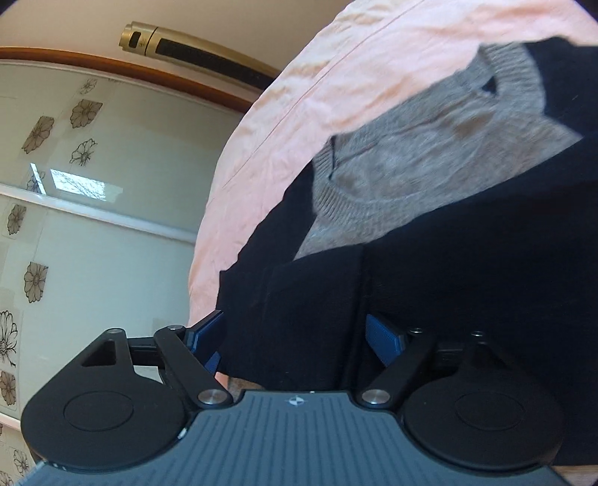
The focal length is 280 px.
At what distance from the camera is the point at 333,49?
282 mm

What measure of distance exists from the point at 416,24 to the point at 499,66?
112mm

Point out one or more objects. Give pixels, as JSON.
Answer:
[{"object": "folded navy sleeve", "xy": [310, 314]}]

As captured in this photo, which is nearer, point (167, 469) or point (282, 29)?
point (167, 469)

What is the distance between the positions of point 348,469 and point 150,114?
1.343 metres

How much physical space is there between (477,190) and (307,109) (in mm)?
247

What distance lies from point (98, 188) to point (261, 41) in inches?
33.64

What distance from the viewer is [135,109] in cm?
97.5

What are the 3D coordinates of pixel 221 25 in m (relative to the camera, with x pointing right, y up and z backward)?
(-0.292, 0.879, -0.800)

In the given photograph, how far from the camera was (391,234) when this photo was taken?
154 millimetres

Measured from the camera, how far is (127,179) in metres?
0.883

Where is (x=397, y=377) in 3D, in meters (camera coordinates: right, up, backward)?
(0.027, -0.034, -0.065)

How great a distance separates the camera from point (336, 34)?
28.7cm

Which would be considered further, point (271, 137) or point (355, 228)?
point (271, 137)

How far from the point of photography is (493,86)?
104 millimetres

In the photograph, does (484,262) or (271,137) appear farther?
(271,137)

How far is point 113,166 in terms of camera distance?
863 millimetres

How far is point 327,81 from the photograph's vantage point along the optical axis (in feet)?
0.908
